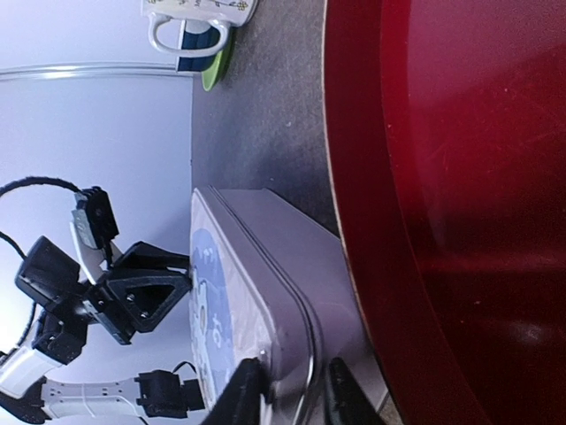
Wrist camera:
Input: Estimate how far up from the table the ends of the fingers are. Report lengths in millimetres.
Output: 51
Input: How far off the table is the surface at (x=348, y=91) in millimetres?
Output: 19
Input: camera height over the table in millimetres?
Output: 90
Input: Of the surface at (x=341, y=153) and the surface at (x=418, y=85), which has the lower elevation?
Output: surface at (x=418, y=85)
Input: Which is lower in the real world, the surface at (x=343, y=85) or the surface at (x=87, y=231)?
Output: surface at (x=343, y=85)
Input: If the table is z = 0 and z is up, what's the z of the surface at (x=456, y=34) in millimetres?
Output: 0
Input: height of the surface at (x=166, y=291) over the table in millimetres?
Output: 85
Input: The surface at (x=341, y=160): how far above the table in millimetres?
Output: 24
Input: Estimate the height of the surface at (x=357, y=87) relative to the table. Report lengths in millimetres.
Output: 16
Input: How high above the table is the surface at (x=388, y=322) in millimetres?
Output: 21
